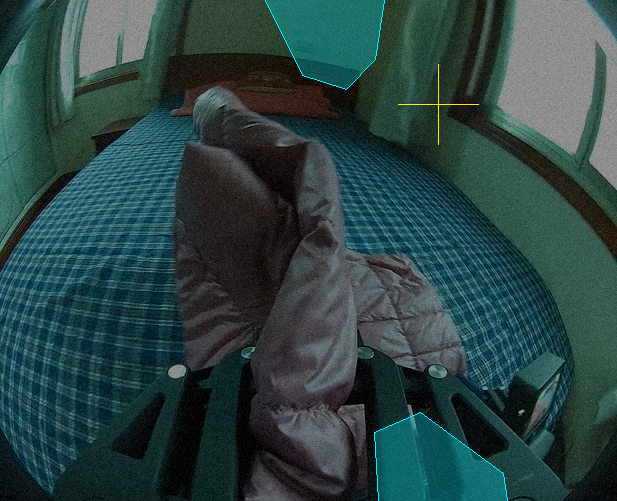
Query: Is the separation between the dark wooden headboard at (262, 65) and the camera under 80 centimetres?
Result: no
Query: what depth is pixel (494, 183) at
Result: ~72.3 centimetres
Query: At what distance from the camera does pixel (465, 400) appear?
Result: ~4.8 centimetres
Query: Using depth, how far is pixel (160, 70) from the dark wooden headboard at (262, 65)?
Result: ~73.5 centimetres
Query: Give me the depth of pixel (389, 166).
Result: ~83.5 centimetres
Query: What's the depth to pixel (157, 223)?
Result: ~37.4 centimetres
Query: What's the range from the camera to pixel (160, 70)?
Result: ~103.0 centimetres
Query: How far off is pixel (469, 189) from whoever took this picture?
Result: ~84.4 centimetres
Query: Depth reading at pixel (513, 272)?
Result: ~50.4 centimetres
